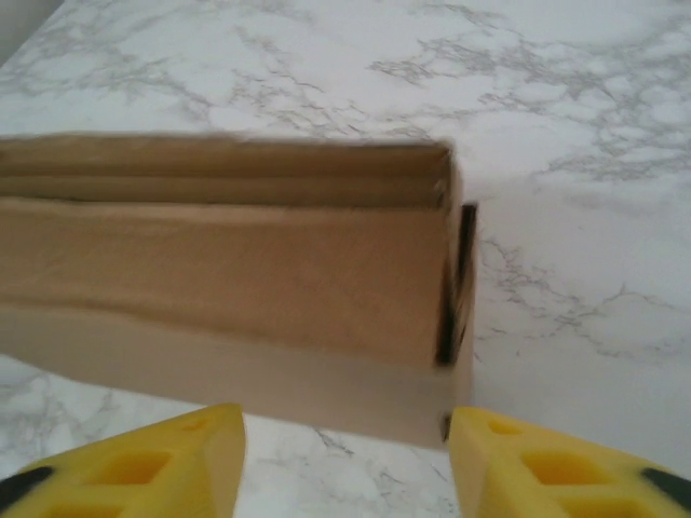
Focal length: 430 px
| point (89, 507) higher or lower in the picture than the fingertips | Lower |
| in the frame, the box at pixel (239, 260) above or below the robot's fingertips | Above |
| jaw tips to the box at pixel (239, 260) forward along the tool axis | 0.05 m |
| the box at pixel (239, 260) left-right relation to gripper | Left |
